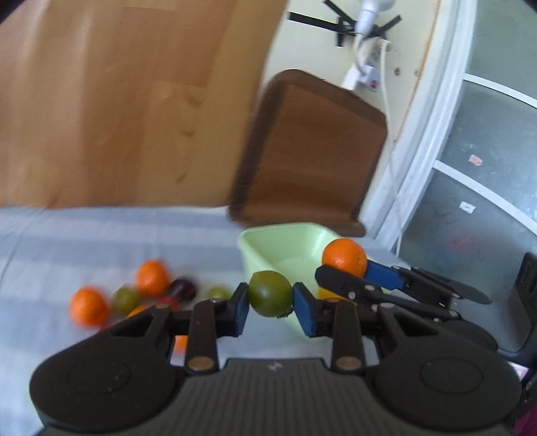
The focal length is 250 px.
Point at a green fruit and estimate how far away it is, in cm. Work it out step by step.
Position in the image: (269, 289)
Edge pixels: (270, 270), (270, 316)
Apparent size = 316 − 270 = 46 px
True size ≈ 2.6 cm
Distance = focal length × true size / apparent size = 250 × 2.6 / 46 = 14.1 cm
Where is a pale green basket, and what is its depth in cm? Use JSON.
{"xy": [289, 250], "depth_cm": 37.6}
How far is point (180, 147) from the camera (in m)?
0.384
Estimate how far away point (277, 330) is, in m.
0.250
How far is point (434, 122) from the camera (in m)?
0.533
